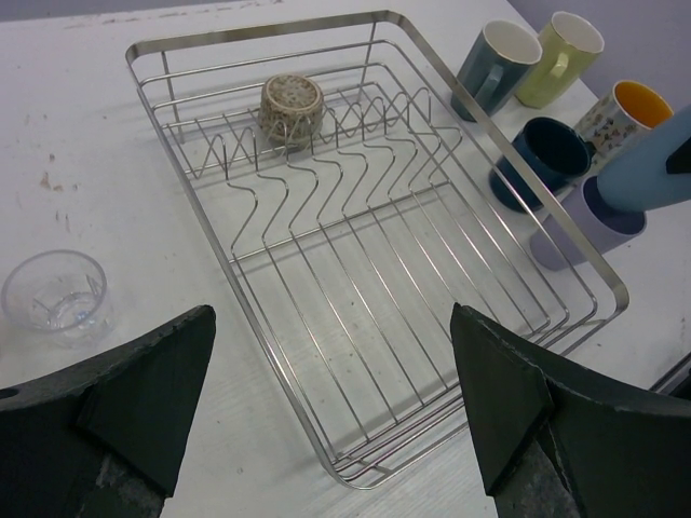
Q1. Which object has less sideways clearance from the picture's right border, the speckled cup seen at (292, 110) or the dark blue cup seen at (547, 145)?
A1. The dark blue cup.

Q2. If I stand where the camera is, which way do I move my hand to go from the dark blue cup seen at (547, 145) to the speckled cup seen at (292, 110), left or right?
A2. Left.

